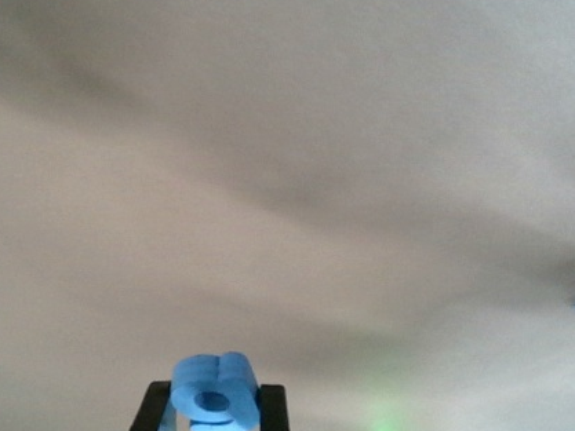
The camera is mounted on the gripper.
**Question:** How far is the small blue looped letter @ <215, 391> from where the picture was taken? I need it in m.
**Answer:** about 0.139 meters

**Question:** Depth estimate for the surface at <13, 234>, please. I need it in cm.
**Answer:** about 27.1 centimeters

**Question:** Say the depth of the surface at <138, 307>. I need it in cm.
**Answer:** about 33.8 centimeters

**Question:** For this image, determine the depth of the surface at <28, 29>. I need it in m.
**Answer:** about 0.186 meters

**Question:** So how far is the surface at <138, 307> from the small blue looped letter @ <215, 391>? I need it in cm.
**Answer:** about 21.3 centimeters

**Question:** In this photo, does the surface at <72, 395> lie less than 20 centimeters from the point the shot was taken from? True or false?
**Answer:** false

